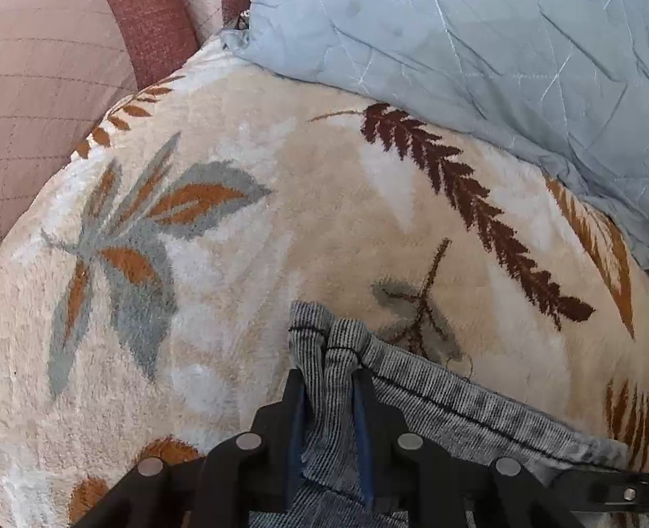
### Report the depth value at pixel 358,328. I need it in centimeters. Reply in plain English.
Relative to the camera, pixel 358,328 sits at a depth of 13.0 cm.

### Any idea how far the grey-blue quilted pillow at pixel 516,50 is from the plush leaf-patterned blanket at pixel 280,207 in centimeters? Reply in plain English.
The 3D distance between the grey-blue quilted pillow at pixel 516,50 and the plush leaf-patterned blanket at pixel 280,207 comes to 21.8 cm.

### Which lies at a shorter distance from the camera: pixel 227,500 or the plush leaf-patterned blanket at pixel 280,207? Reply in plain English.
Of pixel 227,500 and the plush leaf-patterned blanket at pixel 280,207, the camera is closer to pixel 227,500.

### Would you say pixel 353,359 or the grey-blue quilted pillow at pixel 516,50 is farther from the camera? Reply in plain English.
Depth comparison of pixel 353,359 and the grey-blue quilted pillow at pixel 516,50: the farther is the grey-blue quilted pillow at pixel 516,50.

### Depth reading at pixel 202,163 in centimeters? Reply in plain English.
The picture puts pixel 202,163 at a depth of 18.8 cm.

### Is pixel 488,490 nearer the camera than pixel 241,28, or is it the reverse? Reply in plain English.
Pixel 488,490 and pixel 241,28 differ in depth, and the closer of them is pixel 488,490.

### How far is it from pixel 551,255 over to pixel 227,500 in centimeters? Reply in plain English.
The straight-line distance between pixel 551,255 and pixel 227,500 is 22.0 cm.

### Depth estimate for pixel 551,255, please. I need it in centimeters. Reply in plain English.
The camera sees pixel 551,255 at a depth of 17.7 cm.

